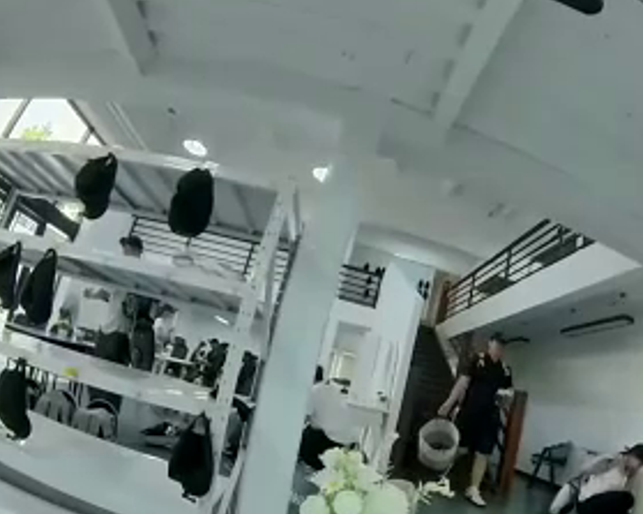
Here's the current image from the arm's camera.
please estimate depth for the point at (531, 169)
82.6 in
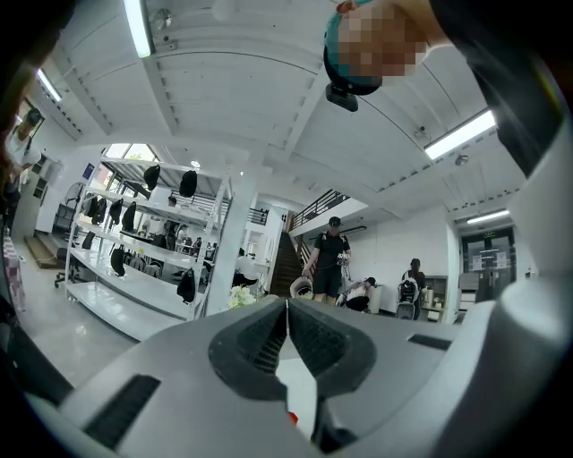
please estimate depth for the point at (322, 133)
62.2 in
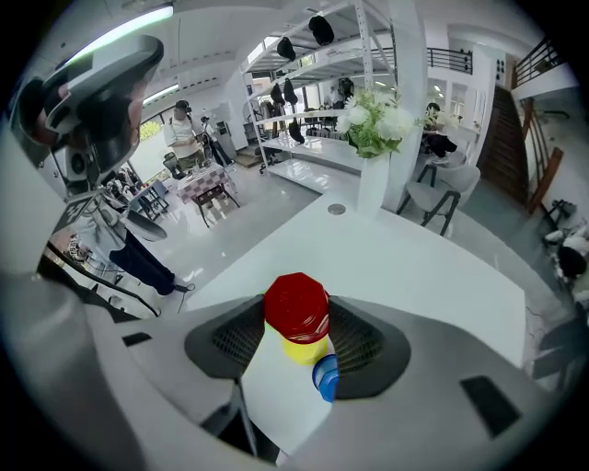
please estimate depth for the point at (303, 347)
5.9 in
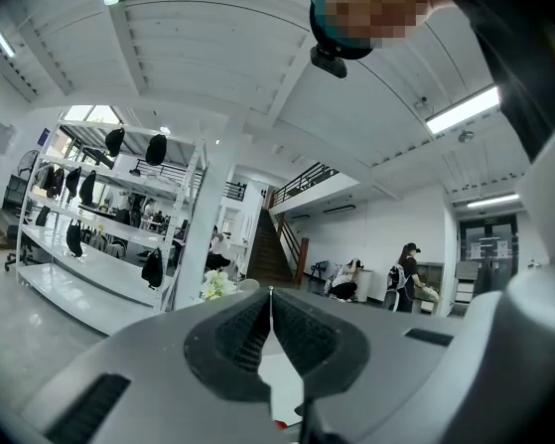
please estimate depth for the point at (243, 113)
66.9 in
